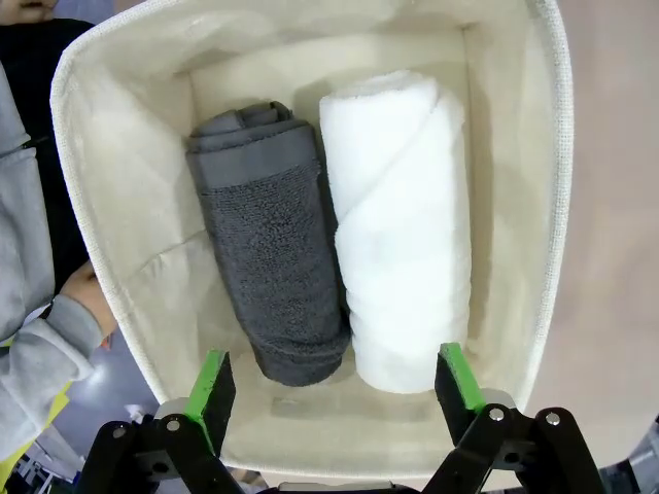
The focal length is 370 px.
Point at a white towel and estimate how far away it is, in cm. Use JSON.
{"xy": [402, 225], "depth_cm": 20.4}
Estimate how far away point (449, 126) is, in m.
0.18
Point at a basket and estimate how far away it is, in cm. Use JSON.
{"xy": [102, 144], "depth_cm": 17.0}
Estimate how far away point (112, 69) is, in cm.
15.6
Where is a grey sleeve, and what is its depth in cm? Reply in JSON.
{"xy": [40, 356], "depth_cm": 30.7}
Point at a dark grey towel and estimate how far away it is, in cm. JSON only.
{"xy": [274, 248], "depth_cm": 22.2}
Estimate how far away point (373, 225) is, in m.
0.21
